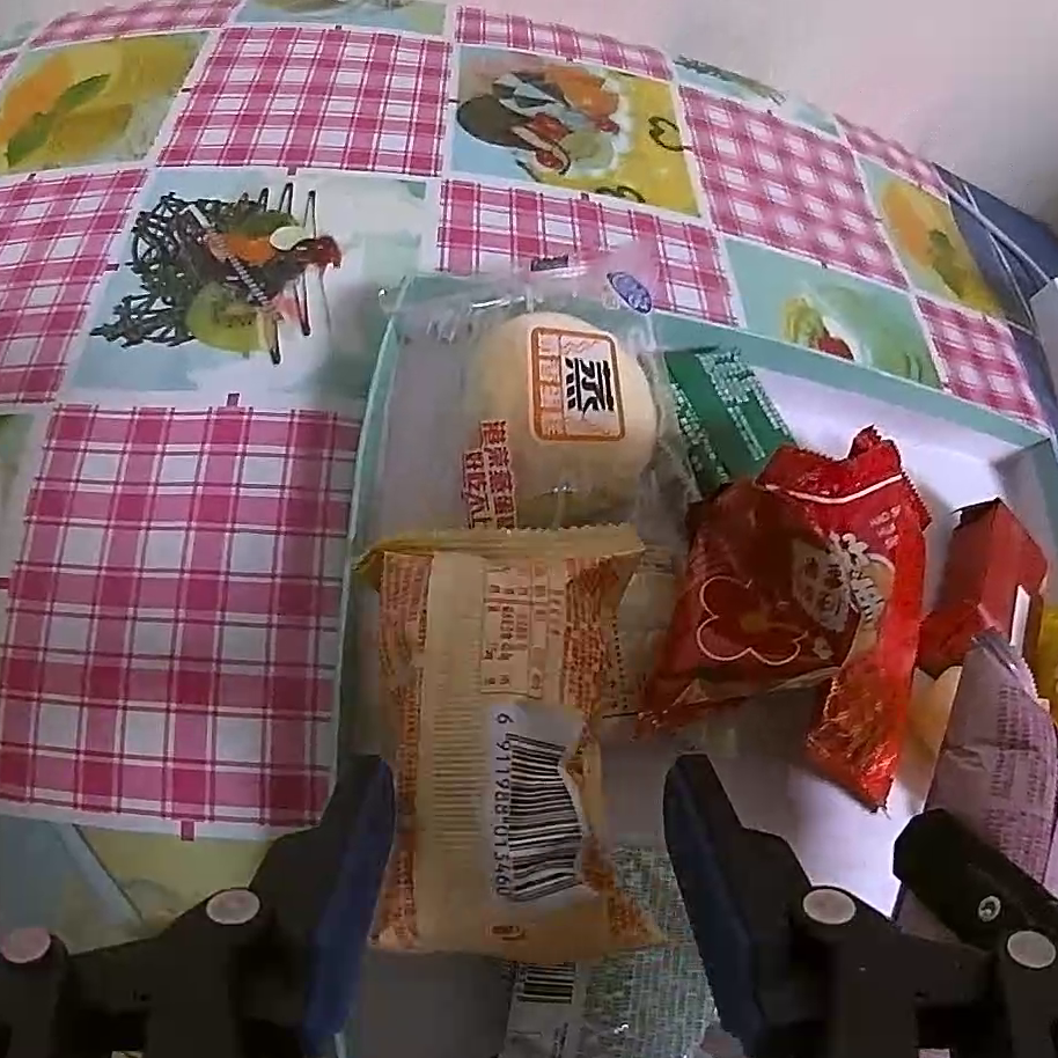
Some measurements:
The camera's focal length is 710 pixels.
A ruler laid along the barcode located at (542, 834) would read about 3.0cm.
